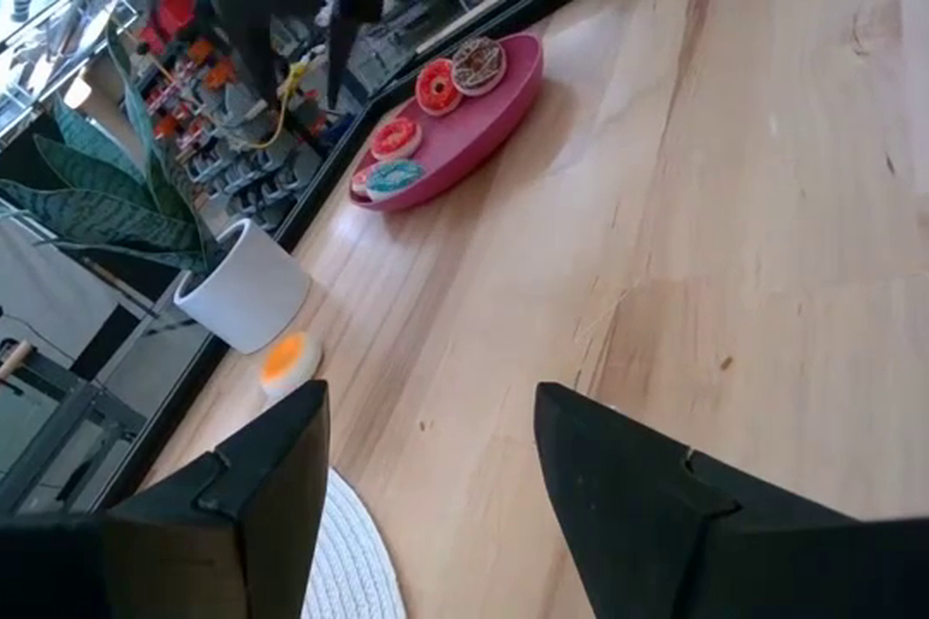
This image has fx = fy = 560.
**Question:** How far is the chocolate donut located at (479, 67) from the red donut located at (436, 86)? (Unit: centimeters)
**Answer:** 5.2

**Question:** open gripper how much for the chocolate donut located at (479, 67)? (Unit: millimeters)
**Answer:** 47

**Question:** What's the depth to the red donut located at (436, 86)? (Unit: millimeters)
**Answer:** 519

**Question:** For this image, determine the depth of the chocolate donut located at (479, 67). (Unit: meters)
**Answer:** 0.480

